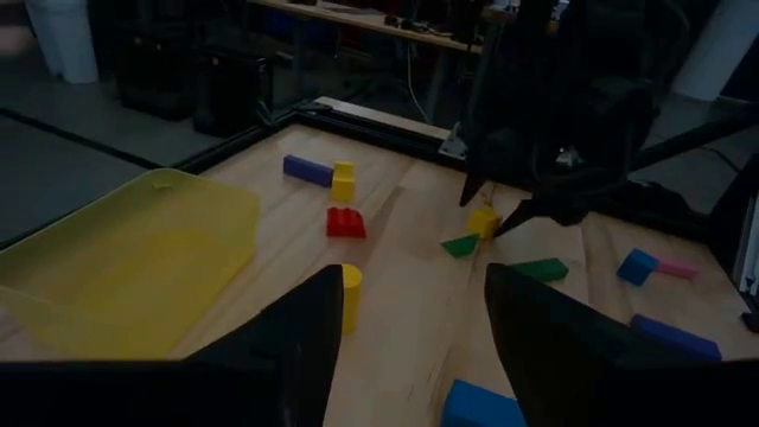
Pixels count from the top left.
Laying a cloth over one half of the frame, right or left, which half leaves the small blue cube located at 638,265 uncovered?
left
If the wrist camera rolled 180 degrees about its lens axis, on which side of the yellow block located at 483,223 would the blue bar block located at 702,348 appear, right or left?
left
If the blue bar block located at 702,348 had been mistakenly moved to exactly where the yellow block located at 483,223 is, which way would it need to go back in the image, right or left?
right
